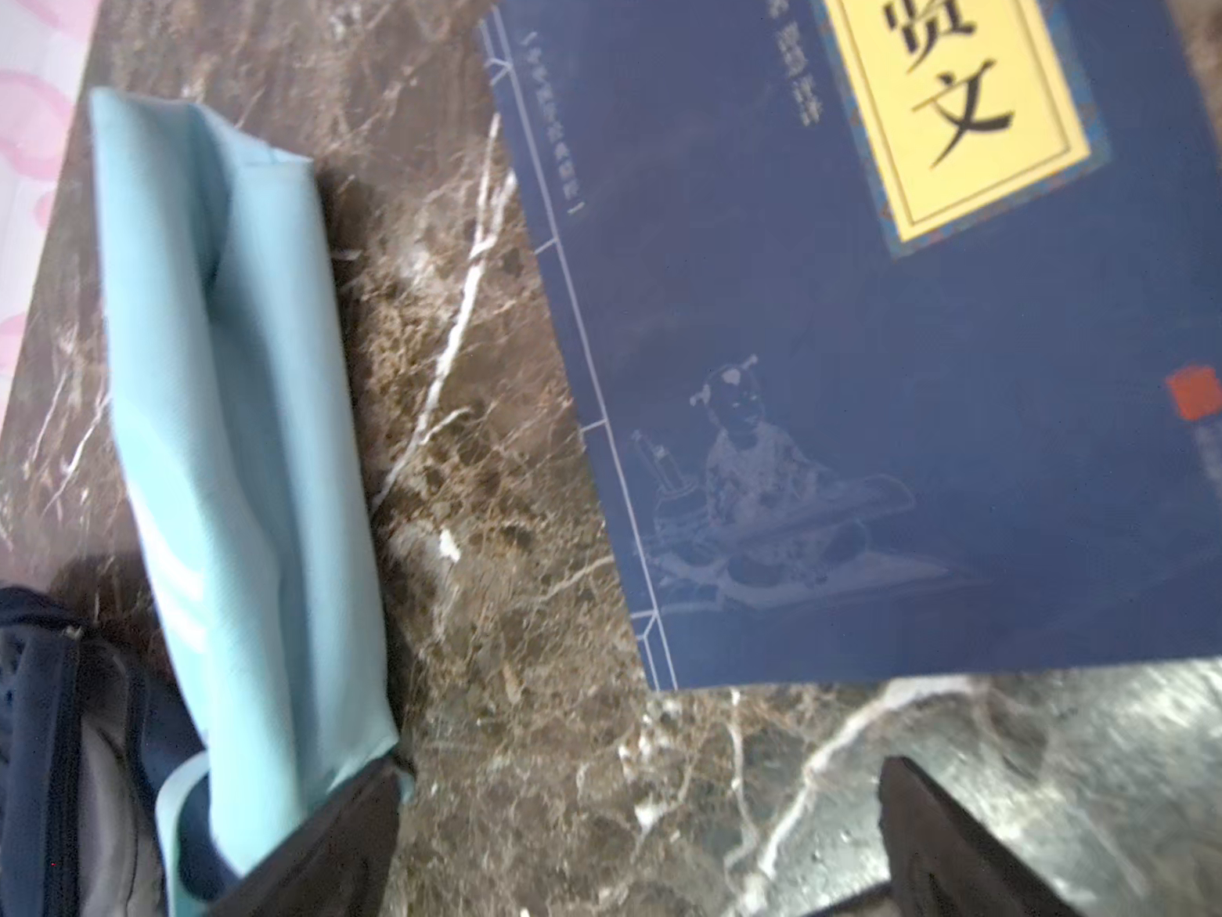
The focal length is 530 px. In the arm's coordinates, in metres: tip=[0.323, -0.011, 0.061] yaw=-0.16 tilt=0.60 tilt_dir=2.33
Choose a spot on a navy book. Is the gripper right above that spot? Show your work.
Navy book: pixel (955, 435)
Where the gripper would land: (721, 628)
Offset right in the image ≈ 0.051 m
Offset up in the image ≈ 0.050 m
Image right, in the arm's axes = (cos(yaw), sin(yaw)) = (cos(-0.16), sin(-0.16)) = (0.987, -0.159)
Image up, in the arm's axes = (-sin(yaw), cos(yaw)) = (0.159, 0.987)
Move = offset right × image right + offset up × image up = 0.051 × (0.987, -0.159) + 0.050 × (0.159, 0.987) = (0.058, 0.041) m
New position = tip + move = (0.323, -0.011) + (0.058, 0.041) = (0.381, 0.030) m
Distance to move = √(0.058² + 0.041²) = 0.071 m
Lined up (within 0.02 m)? 0.071 ≥ 0.02, so no
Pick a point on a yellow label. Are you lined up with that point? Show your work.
Yellow label: pixel (945, 44)
Where the gripper would land: (721, 628)
Offset right in the image ≈ 0.045 m
Offset up in the image ≈ 0.126 m
Image right, in the arm's axes = (cos(yaw), sin(yaw)) = (cos(-0.16), sin(-0.16)) = (0.987, -0.159)
Image up, in the arm's axes = (-sin(yaw), cos(yaw)) = (0.159, 0.987)
Move = offset right × image right + offset up × image up = 0.045 × (0.987, -0.159) + 0.126 × (0.159, 0.987) = (0.064, 0.117) m
New position = tip + move = (0.323, -0.011) + (0.064, 0.117) = (0.387, 0.106) m
Distance to move = √(0.064² + 0.117²) = 0.133 m
Lined up (within 0.02 m)? 0.133 ≥ 0.02, so no
